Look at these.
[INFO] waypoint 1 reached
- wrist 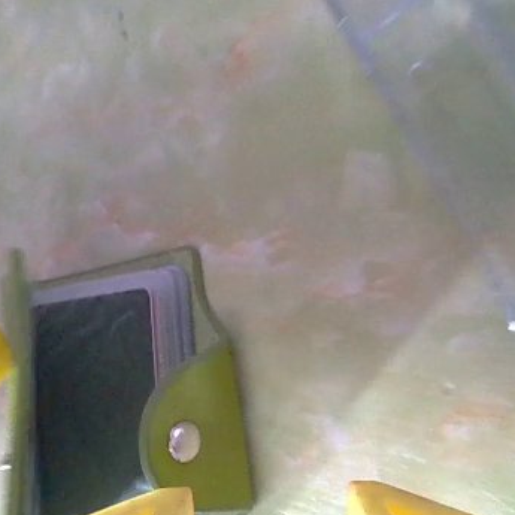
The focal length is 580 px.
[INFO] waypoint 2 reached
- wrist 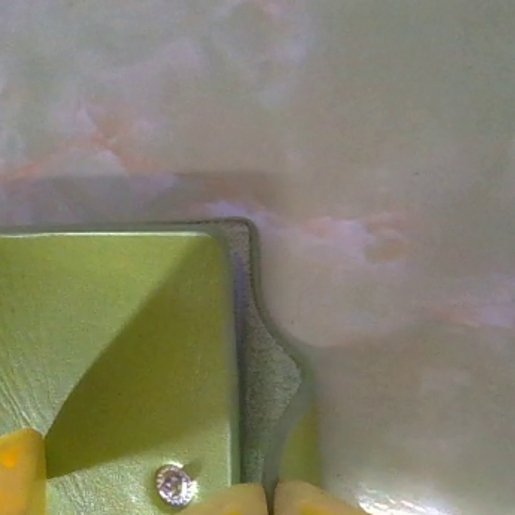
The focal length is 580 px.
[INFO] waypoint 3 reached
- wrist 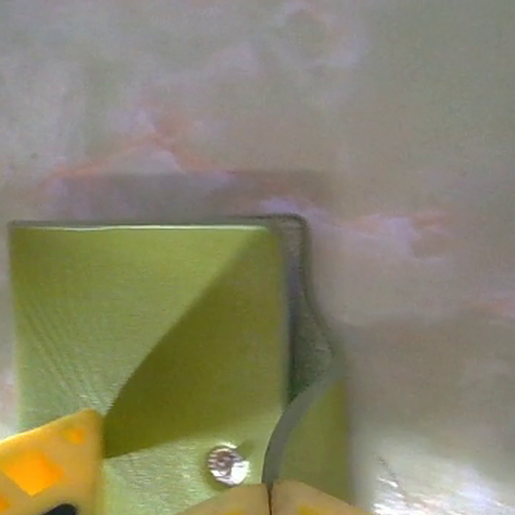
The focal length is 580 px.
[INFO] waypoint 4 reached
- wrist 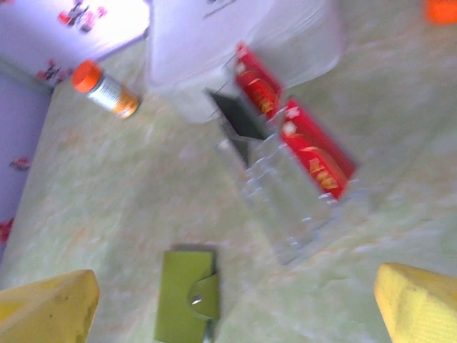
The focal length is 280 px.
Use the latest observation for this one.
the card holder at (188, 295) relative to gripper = left: 5.2 centimetres / down: 19.7 centimetres / forward: 16.6 centimetres
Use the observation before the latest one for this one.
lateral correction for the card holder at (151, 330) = left: 2.6 centimetres
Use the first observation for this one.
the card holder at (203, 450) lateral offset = left: 1.6 centimetres
